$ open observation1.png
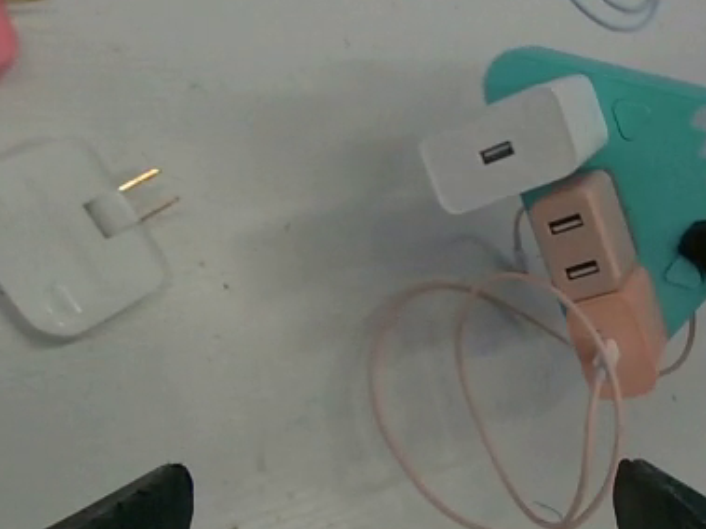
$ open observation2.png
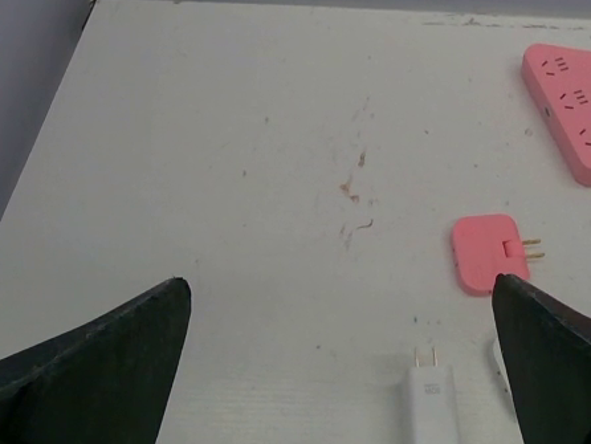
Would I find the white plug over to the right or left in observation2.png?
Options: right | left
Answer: right
